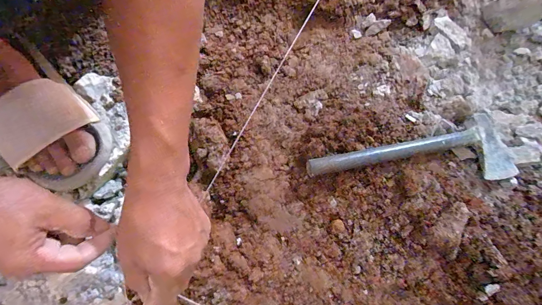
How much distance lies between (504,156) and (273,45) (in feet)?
1.22

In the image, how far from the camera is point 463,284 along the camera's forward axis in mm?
355

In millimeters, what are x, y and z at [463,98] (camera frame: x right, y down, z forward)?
(293, -83, 457)

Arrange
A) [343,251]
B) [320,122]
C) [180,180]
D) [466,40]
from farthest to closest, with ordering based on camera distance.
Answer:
[466,40], [320,122], [343,251], [180,180]

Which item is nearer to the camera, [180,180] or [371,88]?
[180,180]

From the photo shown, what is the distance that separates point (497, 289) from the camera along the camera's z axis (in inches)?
13.61

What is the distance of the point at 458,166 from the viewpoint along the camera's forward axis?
42.0 cm

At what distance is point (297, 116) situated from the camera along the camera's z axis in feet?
1.47

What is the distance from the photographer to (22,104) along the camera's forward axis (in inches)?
13.98

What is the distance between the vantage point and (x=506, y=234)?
372 mm

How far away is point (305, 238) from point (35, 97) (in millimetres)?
367

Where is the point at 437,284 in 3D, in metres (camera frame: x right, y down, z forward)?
(0.199, 0.157, 0.359)

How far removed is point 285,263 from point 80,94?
356mm

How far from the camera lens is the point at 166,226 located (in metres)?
0.25

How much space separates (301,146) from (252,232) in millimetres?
134

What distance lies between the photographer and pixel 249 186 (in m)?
0.39

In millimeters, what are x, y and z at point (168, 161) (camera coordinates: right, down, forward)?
(-86, 8, 250)

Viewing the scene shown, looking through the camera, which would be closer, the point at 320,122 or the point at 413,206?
the point at 413,206

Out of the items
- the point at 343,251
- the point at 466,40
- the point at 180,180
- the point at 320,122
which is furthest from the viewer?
the point at 466,40

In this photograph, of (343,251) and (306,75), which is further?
(306,75)

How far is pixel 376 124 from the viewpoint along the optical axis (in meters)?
0.42

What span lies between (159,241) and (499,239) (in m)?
0.39

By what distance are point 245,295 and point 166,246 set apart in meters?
0.14
